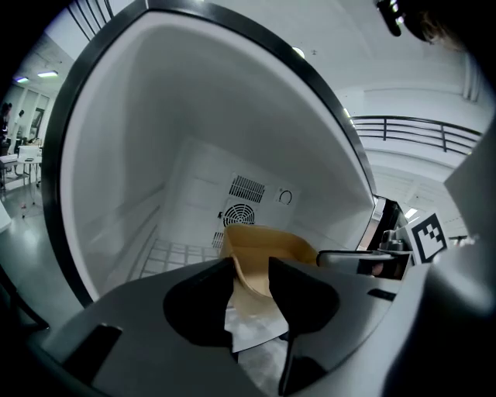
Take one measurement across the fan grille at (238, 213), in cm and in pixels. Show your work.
Actual span: about 7.2 cm
Edge pixels: (224, 216), (253, 212)
Span in the image = sqrt((253 - 224)^2 + (216 - 212)^2) = 29 px
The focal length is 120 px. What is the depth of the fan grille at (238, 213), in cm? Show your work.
Distance = focal length * actual span / span in the image = 120 * 7.2 / 29 = 29.8 cm
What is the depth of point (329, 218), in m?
0.25
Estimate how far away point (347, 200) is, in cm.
21.5
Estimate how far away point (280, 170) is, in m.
0.26
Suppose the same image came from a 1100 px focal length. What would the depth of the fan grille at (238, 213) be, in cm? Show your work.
Distance = focal length * actual span / span in the image = 1100 * 7.2 / 29 = 273.1 cm
